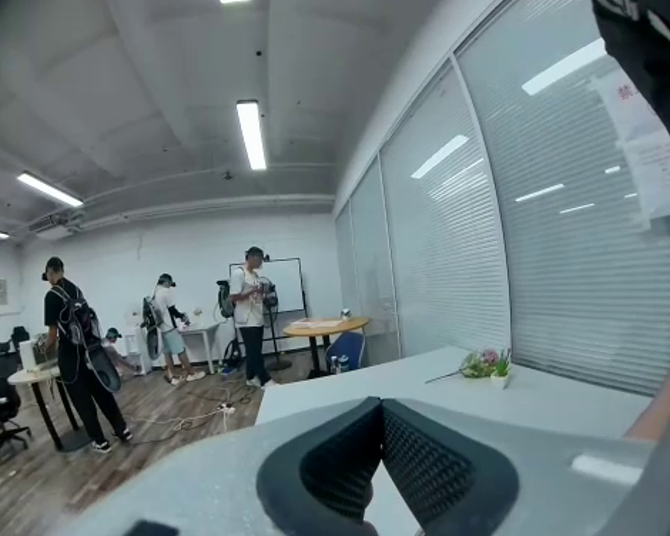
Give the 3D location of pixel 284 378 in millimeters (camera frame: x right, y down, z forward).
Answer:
(-743, 1490, 2764)

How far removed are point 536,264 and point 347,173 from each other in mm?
2876

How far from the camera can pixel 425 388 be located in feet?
2.088

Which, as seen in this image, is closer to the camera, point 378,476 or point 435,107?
point 378,476

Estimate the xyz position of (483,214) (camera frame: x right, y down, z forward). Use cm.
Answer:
(66.7, -26.7, 83.7)

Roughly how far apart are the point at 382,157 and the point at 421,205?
2.762 ft

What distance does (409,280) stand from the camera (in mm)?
1545

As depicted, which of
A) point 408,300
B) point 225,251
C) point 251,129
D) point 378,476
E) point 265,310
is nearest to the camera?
point 378,476

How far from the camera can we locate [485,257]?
83.8 cm

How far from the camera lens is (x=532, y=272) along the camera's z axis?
60.4cm

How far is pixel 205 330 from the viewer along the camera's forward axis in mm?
3272

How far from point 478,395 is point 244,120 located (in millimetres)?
2767

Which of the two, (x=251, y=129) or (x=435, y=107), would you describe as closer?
(x=435, y=107)

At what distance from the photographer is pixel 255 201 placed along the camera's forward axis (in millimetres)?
3662

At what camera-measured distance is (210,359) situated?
3261 millimetres

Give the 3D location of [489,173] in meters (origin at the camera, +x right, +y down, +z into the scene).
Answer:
(0.654, -0.445, 0.770)

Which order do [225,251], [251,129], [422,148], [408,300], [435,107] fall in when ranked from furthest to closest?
[225,251] → [251,129] → [408,300] → [422,148] → [435,107]

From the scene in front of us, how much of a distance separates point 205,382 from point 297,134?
159.70 inches

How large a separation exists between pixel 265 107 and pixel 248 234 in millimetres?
2113

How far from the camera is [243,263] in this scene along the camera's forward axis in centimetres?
390.2

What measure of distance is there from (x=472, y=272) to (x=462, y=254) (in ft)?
0.394

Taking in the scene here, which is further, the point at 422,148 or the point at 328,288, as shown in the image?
the point at 328,288

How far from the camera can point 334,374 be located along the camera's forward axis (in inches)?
58.24
